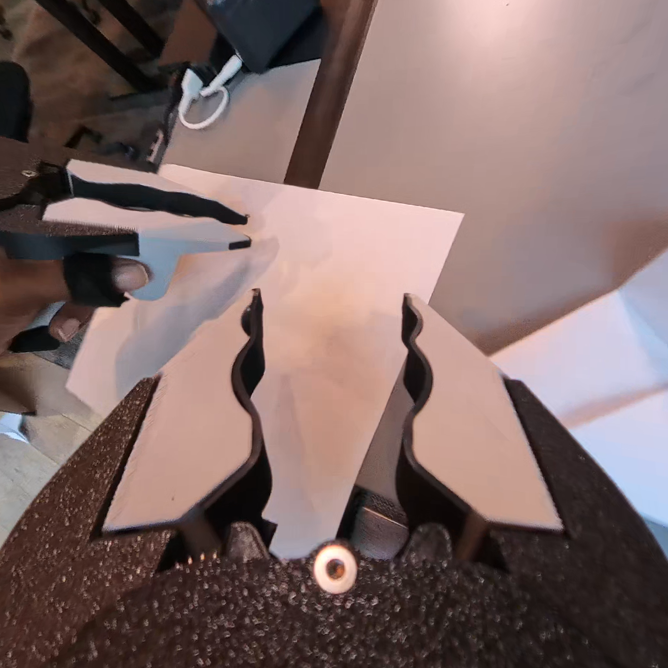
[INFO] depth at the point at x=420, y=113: 222mm
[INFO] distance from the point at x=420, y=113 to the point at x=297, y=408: 191mm
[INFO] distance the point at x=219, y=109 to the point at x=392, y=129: 161mm
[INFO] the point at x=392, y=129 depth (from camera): 229mm
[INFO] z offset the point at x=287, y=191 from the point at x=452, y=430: 178mm
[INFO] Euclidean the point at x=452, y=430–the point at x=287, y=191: 223mm
